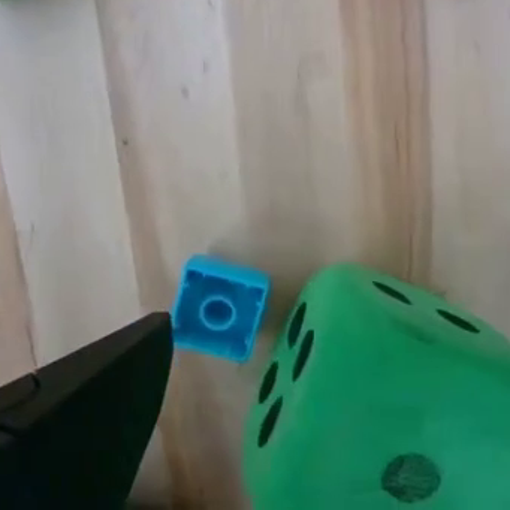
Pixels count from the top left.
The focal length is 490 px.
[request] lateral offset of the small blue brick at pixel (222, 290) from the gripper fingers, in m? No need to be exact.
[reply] 0.04 m to the left
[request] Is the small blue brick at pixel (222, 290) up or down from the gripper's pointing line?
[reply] Down
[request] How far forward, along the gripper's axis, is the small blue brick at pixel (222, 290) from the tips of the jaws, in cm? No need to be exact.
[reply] 7 cm
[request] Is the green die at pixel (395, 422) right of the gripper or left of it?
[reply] Right
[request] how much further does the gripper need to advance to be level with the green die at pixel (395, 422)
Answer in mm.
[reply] 13 mm
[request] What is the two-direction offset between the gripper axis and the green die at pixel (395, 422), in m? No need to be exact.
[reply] 0.02 m to the right, 0.04 m down
